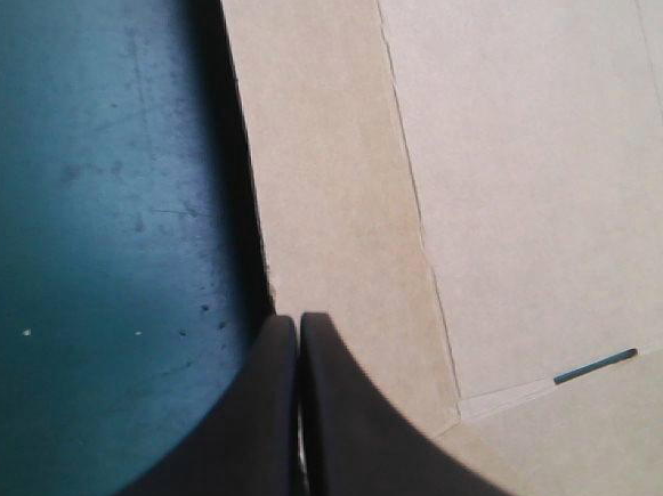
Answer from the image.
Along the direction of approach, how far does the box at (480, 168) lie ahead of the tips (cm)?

18.5 cm

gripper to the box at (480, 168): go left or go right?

Right

